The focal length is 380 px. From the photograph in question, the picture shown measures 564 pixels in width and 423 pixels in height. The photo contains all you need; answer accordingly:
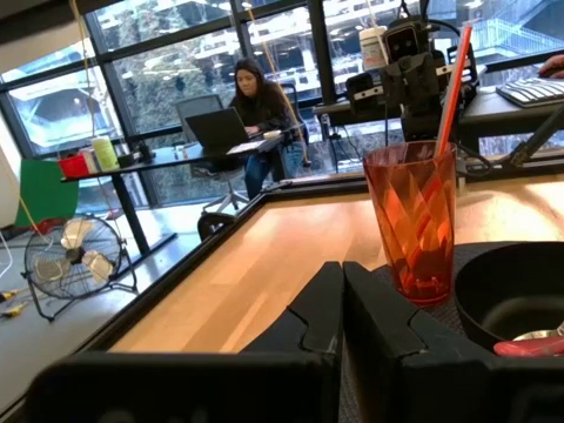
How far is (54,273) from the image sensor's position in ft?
8.21

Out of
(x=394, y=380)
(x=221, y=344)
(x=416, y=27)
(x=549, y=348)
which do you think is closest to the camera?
(x=394, y=380)

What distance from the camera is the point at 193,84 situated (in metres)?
3.57

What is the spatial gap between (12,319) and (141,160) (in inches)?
55.17

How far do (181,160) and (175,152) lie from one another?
33.0cm

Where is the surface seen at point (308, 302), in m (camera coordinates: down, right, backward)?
(0.019, 0.005, -0.078)

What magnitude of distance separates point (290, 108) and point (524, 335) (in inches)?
96.96

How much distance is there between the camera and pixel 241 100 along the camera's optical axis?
2.72 meters

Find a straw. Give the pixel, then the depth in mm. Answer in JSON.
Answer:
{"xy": [457, 76], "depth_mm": 354}

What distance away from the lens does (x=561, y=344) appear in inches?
9.10

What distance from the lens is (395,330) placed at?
6.5 cm

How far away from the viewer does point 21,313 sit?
2687 millimetres

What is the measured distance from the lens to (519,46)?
2780 mm

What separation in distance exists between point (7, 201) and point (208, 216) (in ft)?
14.80

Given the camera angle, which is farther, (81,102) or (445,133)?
(81,102)

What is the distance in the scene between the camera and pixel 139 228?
3000 millimetres

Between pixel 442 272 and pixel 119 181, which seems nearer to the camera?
pixel 442 272

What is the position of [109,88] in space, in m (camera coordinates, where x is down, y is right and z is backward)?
(-1.187, -1.659, -3.779)
